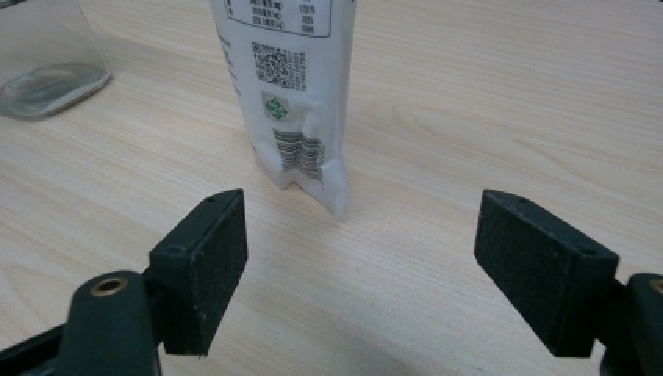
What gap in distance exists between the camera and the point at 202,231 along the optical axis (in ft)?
0.238

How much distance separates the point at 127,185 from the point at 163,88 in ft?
0.311

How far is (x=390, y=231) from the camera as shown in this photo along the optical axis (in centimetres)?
16.7

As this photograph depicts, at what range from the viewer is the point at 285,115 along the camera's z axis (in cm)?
13.5

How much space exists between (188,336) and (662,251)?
8.30 inches

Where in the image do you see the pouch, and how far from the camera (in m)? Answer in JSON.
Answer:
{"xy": [293, 94], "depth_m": 0.125}

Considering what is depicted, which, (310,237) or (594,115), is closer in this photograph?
(310,237)

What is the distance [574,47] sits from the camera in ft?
0.992

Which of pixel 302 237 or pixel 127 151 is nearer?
pixel 302 237

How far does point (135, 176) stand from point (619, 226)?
0.258 meters

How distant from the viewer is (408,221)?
0.171 m

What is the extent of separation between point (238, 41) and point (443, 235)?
12.4 centimetres

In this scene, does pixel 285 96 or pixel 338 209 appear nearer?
pixel 285 96

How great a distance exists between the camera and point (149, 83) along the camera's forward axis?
24.9cm

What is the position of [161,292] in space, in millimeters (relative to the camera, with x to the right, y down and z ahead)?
(-32, 20, 65)

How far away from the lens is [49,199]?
6.90 inches

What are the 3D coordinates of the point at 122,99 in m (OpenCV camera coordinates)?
(-0.145, -0.061, 0.236)

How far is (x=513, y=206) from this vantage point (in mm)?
85
